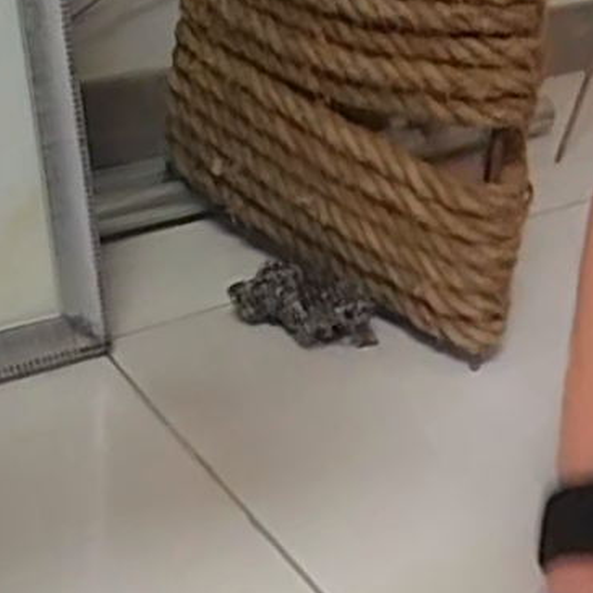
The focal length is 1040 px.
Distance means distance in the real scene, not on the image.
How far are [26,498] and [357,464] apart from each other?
185 millimetres

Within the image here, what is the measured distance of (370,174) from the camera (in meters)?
0.685

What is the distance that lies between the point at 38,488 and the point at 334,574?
177 mm

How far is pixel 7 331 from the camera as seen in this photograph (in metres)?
0.662

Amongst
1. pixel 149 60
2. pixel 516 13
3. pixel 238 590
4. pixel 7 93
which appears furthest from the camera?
pixel 149 60

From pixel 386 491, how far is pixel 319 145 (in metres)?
0.244

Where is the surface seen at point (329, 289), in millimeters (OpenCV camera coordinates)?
(22, -6, 716)

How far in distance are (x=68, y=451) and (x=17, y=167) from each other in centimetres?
27.9

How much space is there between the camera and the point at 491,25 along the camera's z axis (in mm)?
610

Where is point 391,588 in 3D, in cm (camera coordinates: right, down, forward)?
(4.4, 13.6, 51.7)

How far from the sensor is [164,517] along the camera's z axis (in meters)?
0.578

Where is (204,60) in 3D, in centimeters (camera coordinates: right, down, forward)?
(-6.9, -17.8, 76.9)

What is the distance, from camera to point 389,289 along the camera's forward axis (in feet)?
2.324

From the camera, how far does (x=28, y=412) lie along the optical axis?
0.652 m

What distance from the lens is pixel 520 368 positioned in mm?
662

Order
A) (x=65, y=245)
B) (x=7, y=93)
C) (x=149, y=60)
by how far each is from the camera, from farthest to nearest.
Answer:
(x=149, y=60) → (x=7, y=93) → (x=65, y=245)

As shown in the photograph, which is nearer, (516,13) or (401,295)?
(516,13)

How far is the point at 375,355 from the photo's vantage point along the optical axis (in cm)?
69.4

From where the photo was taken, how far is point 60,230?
66.1 cm

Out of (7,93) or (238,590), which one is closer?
(238,590)

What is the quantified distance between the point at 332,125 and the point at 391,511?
259 mm

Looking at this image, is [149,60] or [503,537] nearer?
[503,537]

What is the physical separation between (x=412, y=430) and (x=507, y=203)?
150 millimetres
